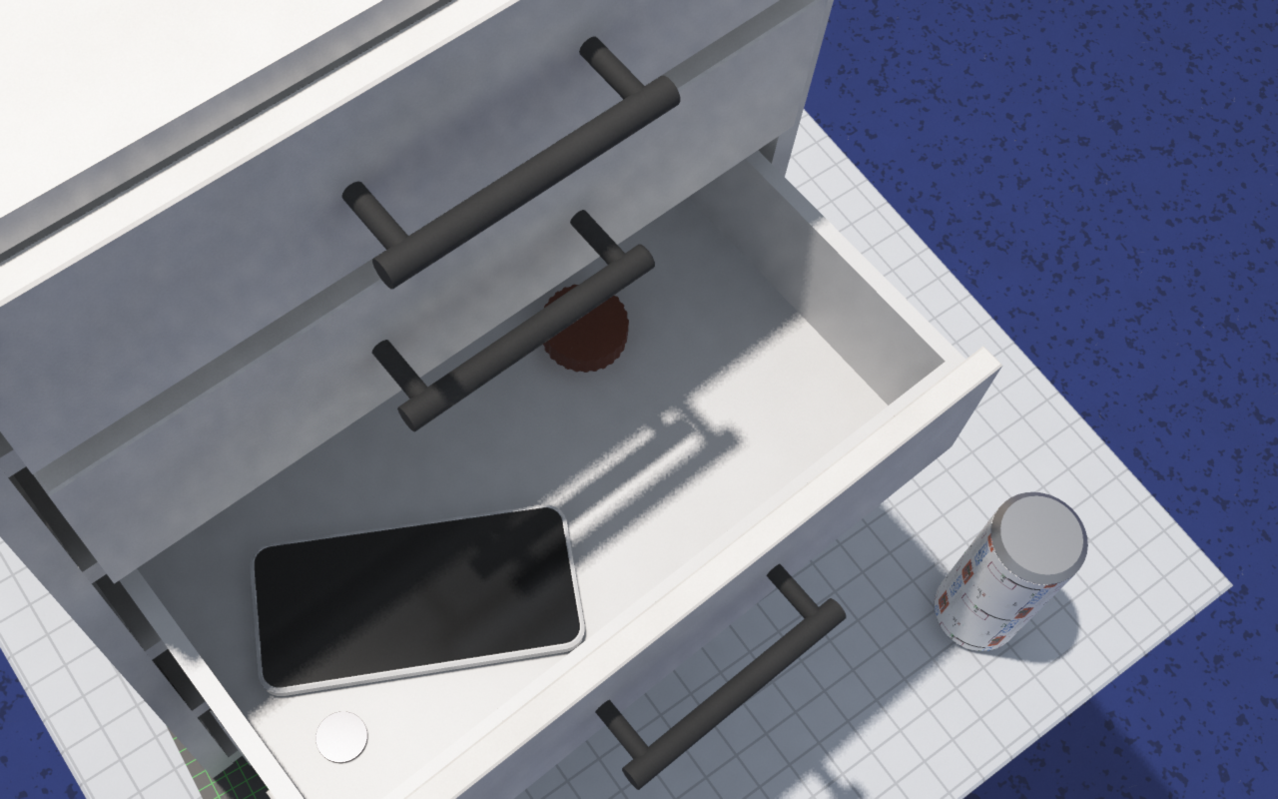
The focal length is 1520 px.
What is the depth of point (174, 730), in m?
0.762
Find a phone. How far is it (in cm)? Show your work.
Location: (414, 599)
Opposite edges: (255, 623), (575, 574)
Apparent size = sqrt((575 - 255)^2 + (623 - 574)^2) = 324 px
True size ≈ 14.1 cm
Depth = focal length * true size / apparent size = 1520 * 14.1 / 324 = 66.1 cm
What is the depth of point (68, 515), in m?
0.507
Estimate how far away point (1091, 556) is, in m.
0.959
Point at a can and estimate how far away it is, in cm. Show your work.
Location: (1010, 570)
Opposite edges: (975, 538), (1043, 606)
Apparent size = sqrt((1043 - 975)^2 + (606 - 538)^2) = 96 px
True size ≈ 5.2 cm
Depth = focal length * true size / apparent size = 1520 * 5.2 / 96 = 82.3 cm
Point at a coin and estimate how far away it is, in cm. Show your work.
Location: (341, 737)
Opposite edges: (341, 711), (341, 762)
Apparent size = 762 - 711 = 51 px
True size ≈ 2.1 cm
Depth = focal length * true size / apparent size = 1520 * 2.1 / 51 = 62.6 cm
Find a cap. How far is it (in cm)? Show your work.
Location: (590, 337)
Opposite edges: (561, 365), (627, 319)
Apparent size = sqrt((627 - 561)^2 + (365 - 319)^2) = 80 px
True size ≈ 4.0 cm
Depth = focal length * true size / apparent size = 1520 * 4.0 / 80 = 76.0 cm
